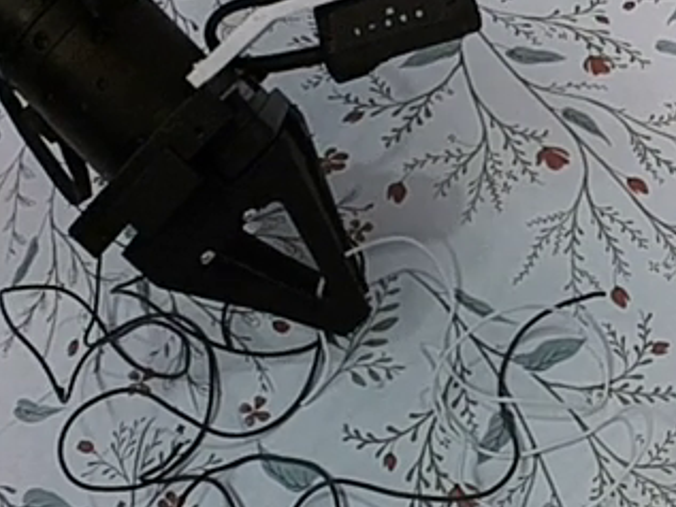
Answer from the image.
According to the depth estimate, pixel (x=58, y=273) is 342 mm from the camera.
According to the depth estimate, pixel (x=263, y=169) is 235 mm from the camera.
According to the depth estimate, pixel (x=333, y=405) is 275 mm from the camera.
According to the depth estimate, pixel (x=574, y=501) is 235 mm from the camera.
